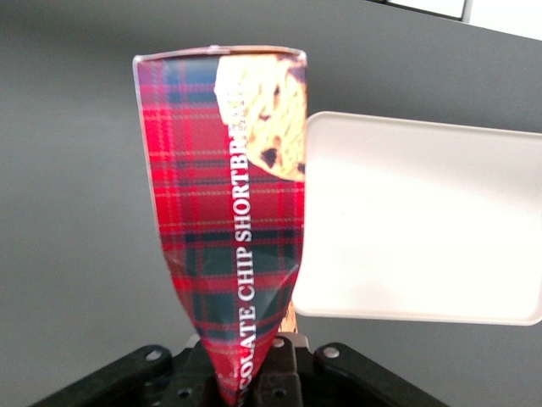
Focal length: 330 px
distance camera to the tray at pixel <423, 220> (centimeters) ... 45
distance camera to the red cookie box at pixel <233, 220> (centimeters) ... 8
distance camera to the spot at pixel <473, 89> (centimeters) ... 44
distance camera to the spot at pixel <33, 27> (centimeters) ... 39
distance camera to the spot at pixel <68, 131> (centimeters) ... 40
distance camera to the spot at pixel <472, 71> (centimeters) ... 44
